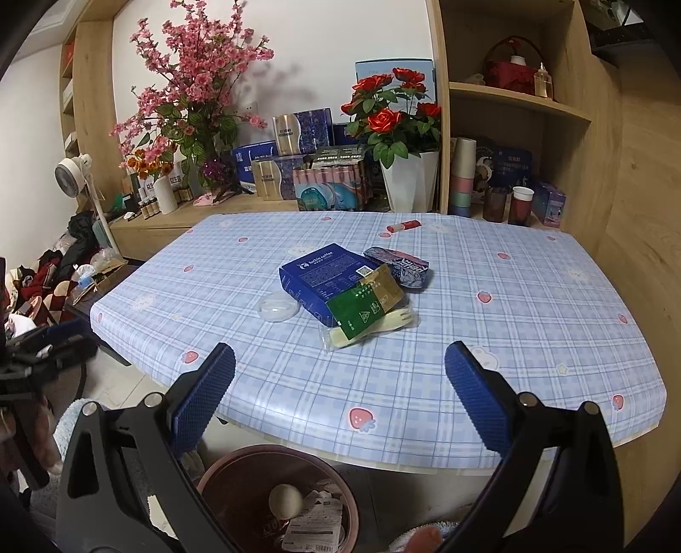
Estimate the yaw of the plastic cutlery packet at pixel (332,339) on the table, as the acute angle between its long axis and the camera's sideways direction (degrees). around 9 degrees
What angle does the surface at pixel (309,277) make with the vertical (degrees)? around 86 degrees
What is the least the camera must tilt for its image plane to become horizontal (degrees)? around 55 degrees
